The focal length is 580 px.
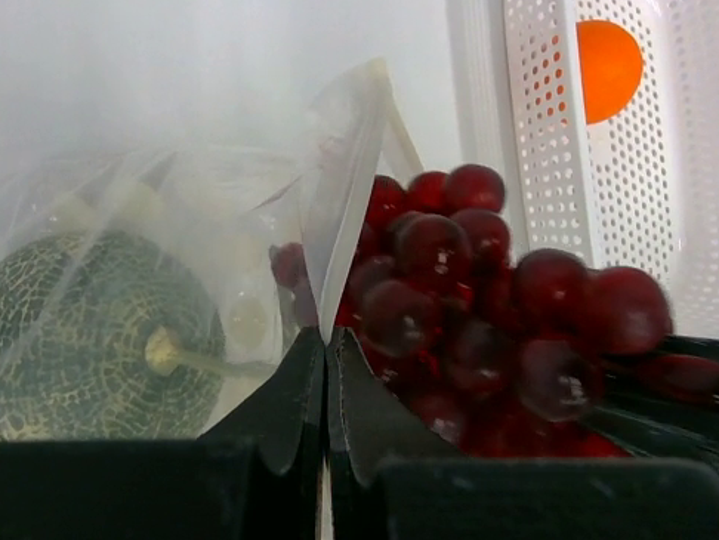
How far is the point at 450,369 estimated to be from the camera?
14.7 centimetres

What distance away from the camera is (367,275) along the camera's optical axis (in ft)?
0.526

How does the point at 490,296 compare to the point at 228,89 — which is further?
the point at 228,89

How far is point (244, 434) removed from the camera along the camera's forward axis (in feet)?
0.267

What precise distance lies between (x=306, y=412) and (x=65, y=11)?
32.8 cm

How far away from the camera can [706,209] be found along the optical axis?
0.547 metres

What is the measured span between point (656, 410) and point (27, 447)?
5.15 inches

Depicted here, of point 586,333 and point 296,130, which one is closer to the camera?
point 586,333

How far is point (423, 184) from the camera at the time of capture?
0.186 meters

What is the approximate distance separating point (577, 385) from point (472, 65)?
0.376 m

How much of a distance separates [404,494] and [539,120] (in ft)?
1.422

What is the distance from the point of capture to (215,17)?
0.361 metres

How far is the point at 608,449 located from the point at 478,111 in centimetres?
36.4

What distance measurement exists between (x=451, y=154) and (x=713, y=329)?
0.255 metres

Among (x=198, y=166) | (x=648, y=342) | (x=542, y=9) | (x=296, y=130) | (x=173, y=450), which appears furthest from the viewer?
(x=542, y=9)

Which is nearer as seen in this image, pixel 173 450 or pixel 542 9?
pixel 173 450

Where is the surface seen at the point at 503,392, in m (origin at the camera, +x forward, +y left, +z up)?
(0.146, -0.036, -0.031)

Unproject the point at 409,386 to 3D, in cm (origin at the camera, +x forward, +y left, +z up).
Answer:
(15.1, -1.3, -3.0)

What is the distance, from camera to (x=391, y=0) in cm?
42.3

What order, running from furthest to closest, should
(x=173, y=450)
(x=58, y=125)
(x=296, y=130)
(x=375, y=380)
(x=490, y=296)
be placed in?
(x=296, y=130)
(x=58, y=125)
(x=490, y=296)
(x=375, y=380)
(x=173, y=450)

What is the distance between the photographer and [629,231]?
528mm

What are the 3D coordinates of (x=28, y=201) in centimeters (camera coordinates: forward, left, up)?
(30.8, 18.4, 3.8)

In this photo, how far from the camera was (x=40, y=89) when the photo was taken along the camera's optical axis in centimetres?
31.3
